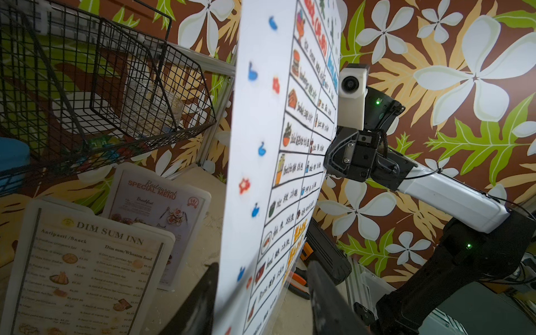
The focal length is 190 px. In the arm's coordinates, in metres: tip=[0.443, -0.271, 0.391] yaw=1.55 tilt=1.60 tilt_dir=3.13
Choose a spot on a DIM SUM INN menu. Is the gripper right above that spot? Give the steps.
DIM SUM INN menu: pixel (90, 263)
Going straight down, the gripper lands at: (258, 284)
Offset right in the image: about -0.156 m
Offset up in the image: about 0.110 m
Image right, in the arm's axes = (cos(yaw), sin(yaw)) = (cos(1.55), sin(1.55)) = (0.021, 1.000)
Image up, in the arm's axes = (-sin(yaw), cos(yaw)) = (-1.000, 0.021)
Move = offset right * image right + offset up * image up = -0.156 * (0.021, 1.000) + 0.110 * (-1.000, 0.021) = (-0.113, -0.154) m
New position = tip + move = (0.443, -0.271) + (-0.113, -0.154) = (0.330, -0.425) m
Length of the move = sqrt((-0.113)^2 + (-0.154)^2) = 0.191 m
Lined up (within 0.02 m)? 0.191 >= 0.02, so no
